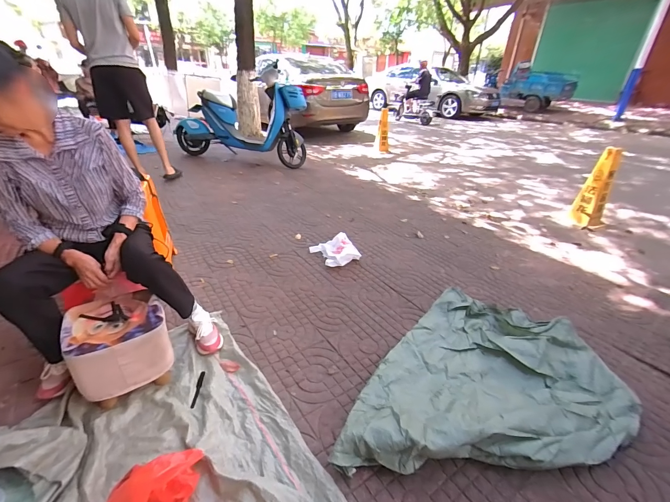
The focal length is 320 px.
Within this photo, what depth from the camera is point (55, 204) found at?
0.995 m

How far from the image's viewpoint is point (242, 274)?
159.9 centimetres

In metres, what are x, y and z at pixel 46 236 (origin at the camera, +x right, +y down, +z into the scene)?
(-0.905, -0.047, 1.001)

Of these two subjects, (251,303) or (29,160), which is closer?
(29,160)

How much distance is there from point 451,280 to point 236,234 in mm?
1269

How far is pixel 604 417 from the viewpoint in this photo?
38.84 inches

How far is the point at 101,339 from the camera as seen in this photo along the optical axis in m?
0.882

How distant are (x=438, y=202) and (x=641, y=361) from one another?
172.6cm

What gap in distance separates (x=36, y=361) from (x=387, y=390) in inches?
46.83

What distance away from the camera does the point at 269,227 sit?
207.1 cm

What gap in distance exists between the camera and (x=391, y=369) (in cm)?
109.2

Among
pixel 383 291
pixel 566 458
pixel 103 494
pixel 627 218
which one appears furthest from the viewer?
pixel 627 218

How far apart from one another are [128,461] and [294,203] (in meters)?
1.815

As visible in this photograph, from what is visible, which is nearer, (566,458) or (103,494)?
(103,494)

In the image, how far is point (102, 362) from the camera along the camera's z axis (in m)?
0.858

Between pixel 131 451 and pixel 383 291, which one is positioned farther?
pixel 383 291

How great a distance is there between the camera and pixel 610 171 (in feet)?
6.077

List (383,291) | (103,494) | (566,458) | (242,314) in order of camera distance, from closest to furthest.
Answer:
1. (103,494)
2. (566,458)
3. (242,314)
4. (383,291)

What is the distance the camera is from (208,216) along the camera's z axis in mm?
2145

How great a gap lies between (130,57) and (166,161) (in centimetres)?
71.8

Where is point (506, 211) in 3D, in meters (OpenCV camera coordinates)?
(1.395, -0.322, 2.597)

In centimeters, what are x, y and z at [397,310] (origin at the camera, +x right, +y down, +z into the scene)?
(27.5, 26.3, 140.2)

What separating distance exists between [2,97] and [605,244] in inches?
114.81
